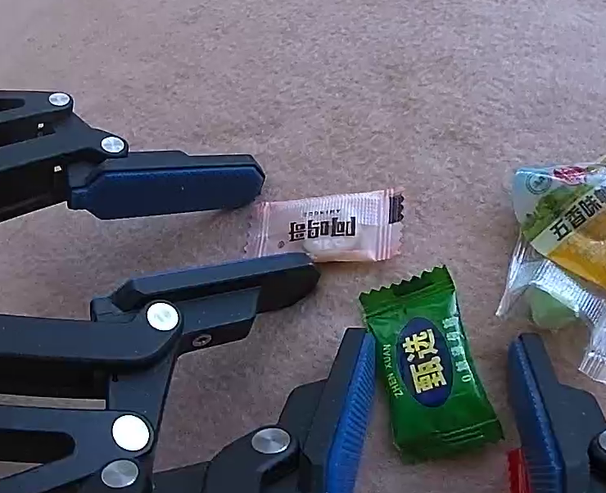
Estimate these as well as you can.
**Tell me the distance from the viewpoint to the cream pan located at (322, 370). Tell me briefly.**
I'd need a view that shows the cream pan, and this one doesn't.

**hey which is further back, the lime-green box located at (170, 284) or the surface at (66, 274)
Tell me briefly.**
This image doesn't seem to have a lime-green box in it.

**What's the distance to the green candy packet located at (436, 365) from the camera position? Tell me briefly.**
The z-distance from the camera to the green candy packet located at (436, 365) is 11.7 cm.

